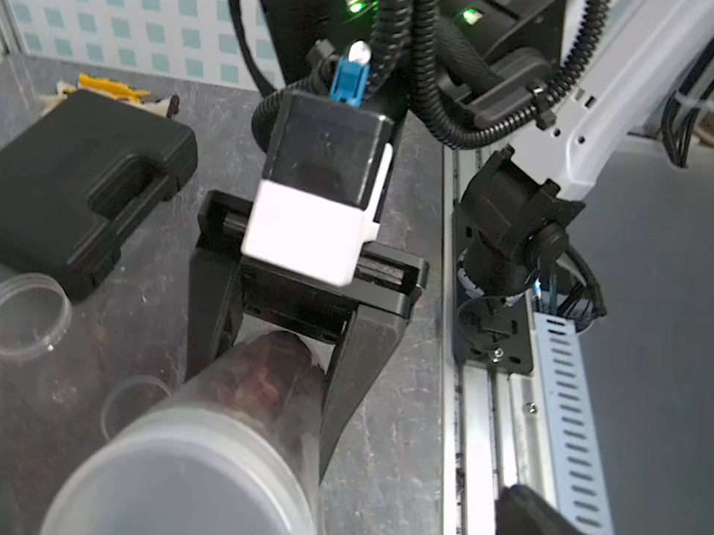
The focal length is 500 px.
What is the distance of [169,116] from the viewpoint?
621 millimetres

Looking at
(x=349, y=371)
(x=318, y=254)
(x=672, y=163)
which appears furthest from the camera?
(x=672, y=163)

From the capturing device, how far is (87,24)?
717 millimetres

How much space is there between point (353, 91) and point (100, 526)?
0.398ft

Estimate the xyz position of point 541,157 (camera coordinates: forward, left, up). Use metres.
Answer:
(0.441, -0.144, 0.085)

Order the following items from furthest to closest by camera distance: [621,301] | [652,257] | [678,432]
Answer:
1. [652,257]
2. [621,301]
3. [678,432]

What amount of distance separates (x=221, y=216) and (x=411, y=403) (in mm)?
316

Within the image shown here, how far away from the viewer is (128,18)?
70.5 cm

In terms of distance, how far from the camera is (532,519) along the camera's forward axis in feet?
0.30

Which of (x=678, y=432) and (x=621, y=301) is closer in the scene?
(x=678, y=432)

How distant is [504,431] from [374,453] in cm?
11.8

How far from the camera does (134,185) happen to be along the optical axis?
1.756ft

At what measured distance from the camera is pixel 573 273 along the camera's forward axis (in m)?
0.60

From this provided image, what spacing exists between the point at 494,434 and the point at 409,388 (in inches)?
3.10

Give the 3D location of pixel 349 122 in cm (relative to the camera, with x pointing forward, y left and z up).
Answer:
(13.5, 0.3, 3.7)

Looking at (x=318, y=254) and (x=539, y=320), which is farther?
(x=539, y=320)

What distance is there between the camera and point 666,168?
0.74 m

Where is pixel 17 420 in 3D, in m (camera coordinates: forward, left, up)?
(0.398, 0.301, -0.129)

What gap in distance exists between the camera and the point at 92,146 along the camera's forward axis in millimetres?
516

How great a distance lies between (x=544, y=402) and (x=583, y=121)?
23.5 cm

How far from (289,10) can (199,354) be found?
0.13m

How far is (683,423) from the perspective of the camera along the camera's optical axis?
51.7 centimetres
